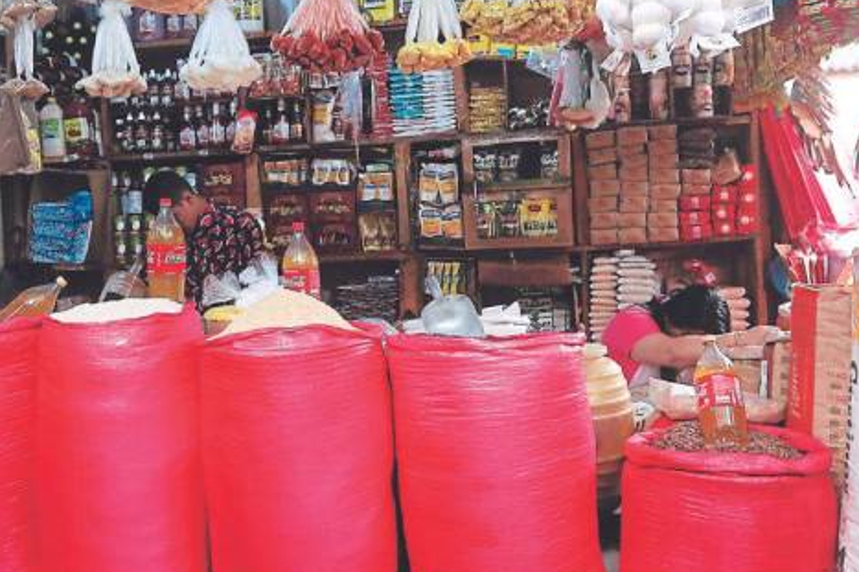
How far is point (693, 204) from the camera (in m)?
4.711
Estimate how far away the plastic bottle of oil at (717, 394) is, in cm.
161.9
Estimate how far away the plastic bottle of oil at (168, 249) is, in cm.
332.2
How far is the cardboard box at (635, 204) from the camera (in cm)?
473.8
